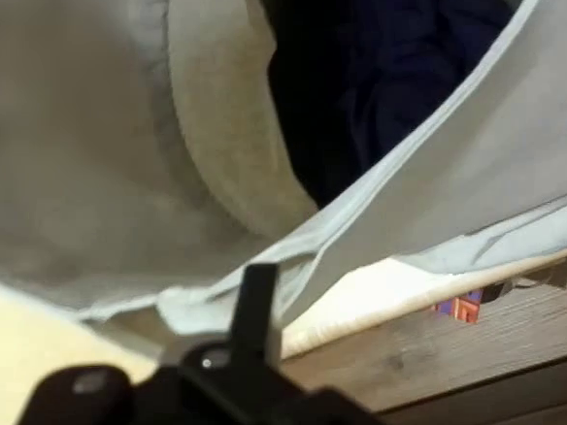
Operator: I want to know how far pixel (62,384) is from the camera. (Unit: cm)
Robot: 10.9
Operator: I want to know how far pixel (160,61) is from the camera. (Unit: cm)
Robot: 52.5
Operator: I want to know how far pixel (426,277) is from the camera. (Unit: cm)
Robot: 67.1
